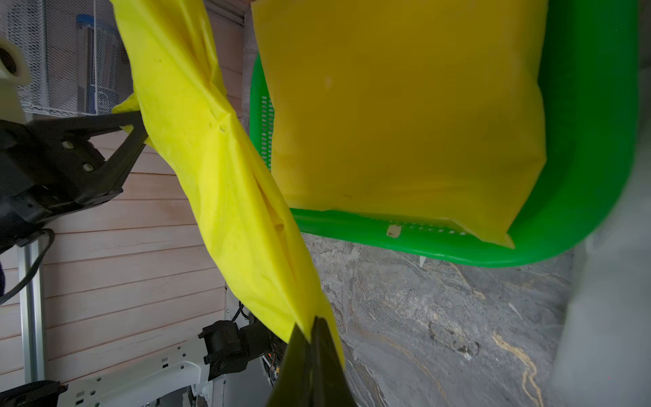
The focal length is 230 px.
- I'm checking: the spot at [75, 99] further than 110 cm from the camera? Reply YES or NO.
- NO.
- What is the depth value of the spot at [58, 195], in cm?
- 17.4 cm.
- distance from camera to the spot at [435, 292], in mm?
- 254 mm.
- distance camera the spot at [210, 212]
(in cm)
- 12.7 cm.
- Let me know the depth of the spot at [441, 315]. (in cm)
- 24.9 cm.
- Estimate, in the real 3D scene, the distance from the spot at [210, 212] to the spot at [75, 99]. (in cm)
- 58.4 cm.
